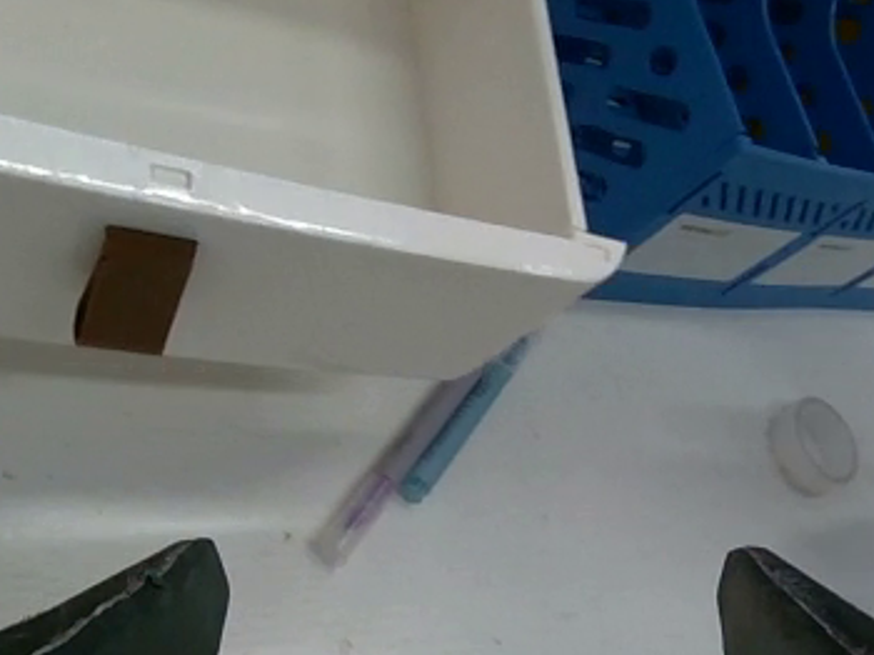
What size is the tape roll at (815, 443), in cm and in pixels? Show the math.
Actual span ~ 5.3 cm
Edge pixels: (790, 402), (833, 489)
Span in the image = sqrt((833 - 790)**2 + (489 - 402)**2) = 97 px
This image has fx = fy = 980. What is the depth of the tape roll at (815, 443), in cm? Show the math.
Distance = focal length * actual span / span in the image = 980 * 5.3 / 97 = 53.5 cm
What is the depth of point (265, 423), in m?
0.369
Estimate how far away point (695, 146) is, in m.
0.410
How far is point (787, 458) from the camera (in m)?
0.529
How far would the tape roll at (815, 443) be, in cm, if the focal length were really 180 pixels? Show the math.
Distance = focal length * actual span / span in the image = 180 * 5.3 / 97 = 9.8 cm
